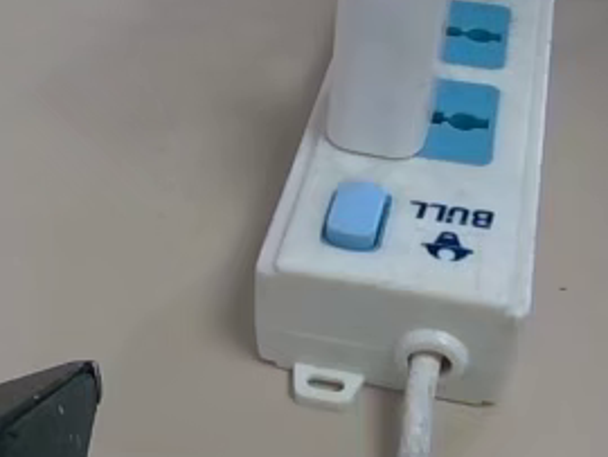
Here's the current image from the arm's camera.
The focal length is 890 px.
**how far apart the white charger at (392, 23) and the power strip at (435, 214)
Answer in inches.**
It's about 1.6 inches.

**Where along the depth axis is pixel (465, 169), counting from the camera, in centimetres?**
The camera is 20.7 centimetres from pixel (465, 169).

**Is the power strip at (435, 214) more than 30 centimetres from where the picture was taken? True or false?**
false

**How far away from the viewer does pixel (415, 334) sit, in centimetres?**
I'd say 18.9 centimetres.

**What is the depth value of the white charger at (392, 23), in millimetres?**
Approximately 184 millimetres.

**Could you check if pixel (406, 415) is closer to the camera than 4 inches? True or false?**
false

